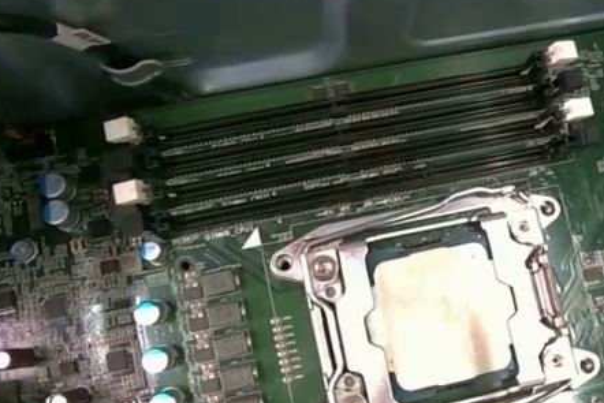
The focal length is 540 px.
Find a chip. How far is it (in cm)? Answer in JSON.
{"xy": [216, 283], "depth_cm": 17.3}
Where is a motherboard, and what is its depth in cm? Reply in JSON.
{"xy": [541, 242], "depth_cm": 18.6}
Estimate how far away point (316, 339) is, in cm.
17.6
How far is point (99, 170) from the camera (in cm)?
18.2
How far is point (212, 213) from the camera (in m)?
0.180
